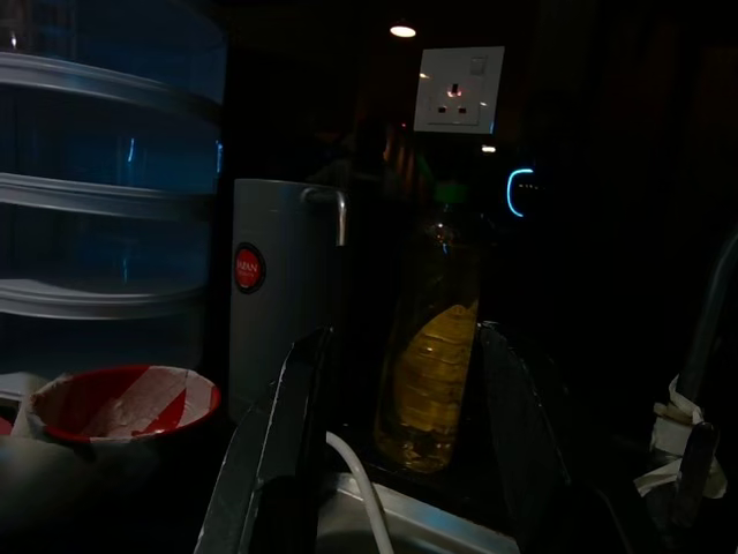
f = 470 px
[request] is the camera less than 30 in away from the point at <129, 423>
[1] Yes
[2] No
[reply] 1
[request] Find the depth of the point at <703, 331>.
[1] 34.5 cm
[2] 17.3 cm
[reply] 1
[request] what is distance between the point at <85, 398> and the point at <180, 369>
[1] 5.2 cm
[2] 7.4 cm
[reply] 2
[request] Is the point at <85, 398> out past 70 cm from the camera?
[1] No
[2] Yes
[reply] 1
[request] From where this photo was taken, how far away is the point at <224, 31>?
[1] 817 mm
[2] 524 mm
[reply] 2
